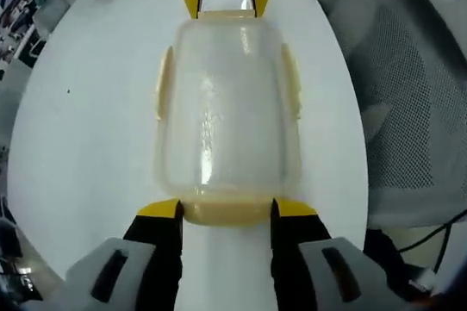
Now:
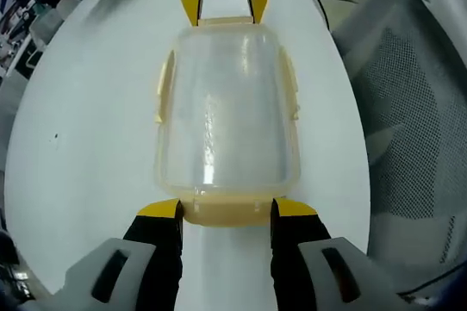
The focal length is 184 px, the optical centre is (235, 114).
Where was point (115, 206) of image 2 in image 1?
[121, 137]
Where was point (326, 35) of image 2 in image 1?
out of view
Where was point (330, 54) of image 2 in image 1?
[315, 11]
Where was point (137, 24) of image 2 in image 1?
out of view
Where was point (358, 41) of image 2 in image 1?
[339, 2]
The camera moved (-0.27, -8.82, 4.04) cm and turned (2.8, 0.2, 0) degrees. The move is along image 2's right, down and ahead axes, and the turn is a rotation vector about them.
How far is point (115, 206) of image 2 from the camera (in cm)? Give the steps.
In image 1: (121, 137)
Lens distortion: too large to triangulate
Estimated depth ≈ 20.5 cm
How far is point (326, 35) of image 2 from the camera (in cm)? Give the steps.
In image 1: out of view, so can't triangulate
Estimated depth ≈ 28.9 cm
